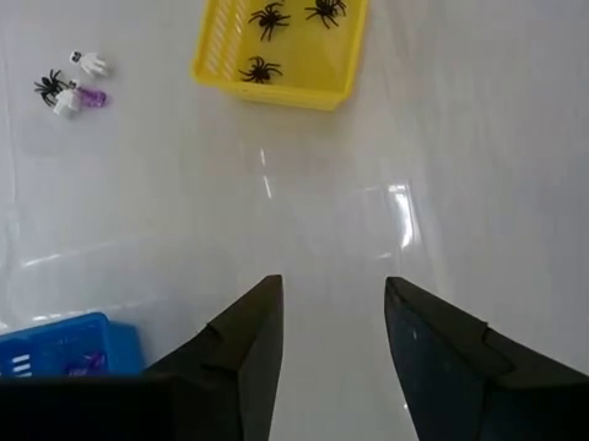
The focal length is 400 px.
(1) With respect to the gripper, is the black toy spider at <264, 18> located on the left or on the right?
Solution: Left.
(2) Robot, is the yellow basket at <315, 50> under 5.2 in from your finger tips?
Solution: No.
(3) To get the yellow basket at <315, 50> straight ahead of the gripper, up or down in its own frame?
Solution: Up.
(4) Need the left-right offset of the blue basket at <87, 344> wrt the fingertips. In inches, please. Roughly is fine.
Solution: 7 in left.
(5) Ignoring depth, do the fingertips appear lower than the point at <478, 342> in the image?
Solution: No.
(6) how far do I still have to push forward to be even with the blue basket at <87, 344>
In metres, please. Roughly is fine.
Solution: Approx. 0.17 m.
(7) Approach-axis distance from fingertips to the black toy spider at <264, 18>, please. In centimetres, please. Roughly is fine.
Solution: Approx. 27 cm.
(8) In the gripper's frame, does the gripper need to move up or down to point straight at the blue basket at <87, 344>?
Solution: Down.
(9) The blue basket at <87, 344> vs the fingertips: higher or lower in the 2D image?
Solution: Lower.
